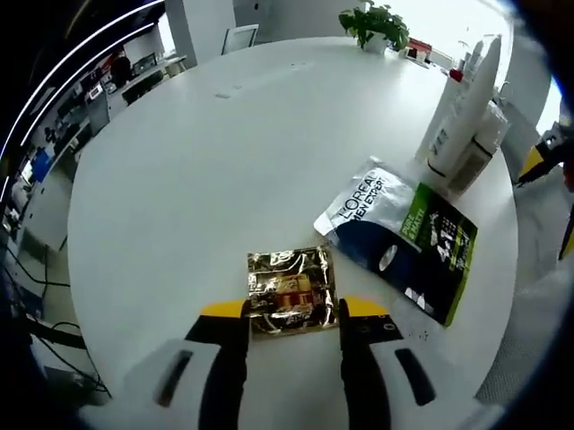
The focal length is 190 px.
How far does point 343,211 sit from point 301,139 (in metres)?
0.109

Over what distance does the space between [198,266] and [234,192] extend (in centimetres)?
7.8

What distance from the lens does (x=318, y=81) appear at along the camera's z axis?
1.054 ft

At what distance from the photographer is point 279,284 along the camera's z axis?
0.125 meters

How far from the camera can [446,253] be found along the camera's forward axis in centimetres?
12.8

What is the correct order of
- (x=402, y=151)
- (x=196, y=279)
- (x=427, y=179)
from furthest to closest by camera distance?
(x=402, y=151), (x=427, y=179), (x=196, y=279)

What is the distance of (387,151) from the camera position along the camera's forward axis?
0.198m

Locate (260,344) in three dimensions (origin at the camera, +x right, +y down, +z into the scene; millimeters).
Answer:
(-22, 92, 110)

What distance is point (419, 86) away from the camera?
35.8 centimetres

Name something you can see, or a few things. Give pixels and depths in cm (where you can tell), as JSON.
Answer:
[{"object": "potted plant", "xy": [375, 22]}, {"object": "white round table", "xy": [224, 161], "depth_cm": 20.2}, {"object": "gold foil sachet", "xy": [291, 288], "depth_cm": 12.3}]

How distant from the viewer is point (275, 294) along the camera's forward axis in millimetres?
122

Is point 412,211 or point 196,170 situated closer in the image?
point 412,211

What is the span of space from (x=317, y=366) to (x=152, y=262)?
0.169 m

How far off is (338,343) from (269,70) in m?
0.550

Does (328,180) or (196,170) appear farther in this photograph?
(196,170)

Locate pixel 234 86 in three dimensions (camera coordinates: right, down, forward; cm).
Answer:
(-12.5, -28.3, 33.5)

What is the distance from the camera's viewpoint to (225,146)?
0.217 metres

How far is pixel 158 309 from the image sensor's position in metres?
0.121
